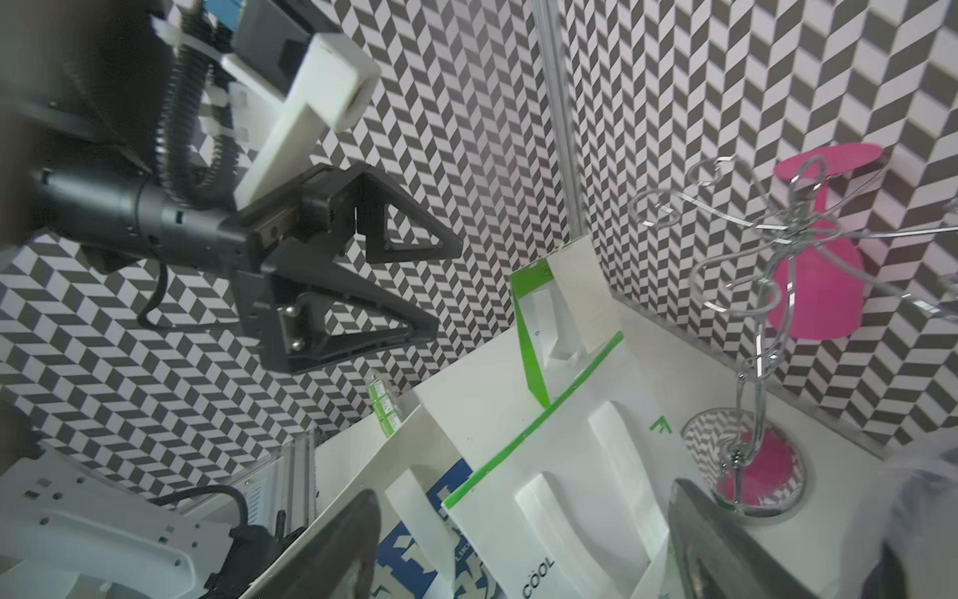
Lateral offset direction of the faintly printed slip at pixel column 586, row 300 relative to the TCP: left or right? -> right
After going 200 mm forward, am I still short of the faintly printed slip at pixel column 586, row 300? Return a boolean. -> true
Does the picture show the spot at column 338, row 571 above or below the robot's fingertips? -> below
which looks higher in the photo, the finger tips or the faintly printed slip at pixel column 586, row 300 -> the faintly printed slip at pixel column 586, row 300
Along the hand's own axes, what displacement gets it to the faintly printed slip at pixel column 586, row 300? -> 112 mm to the right, then 108 mm down, then 368 mm forward
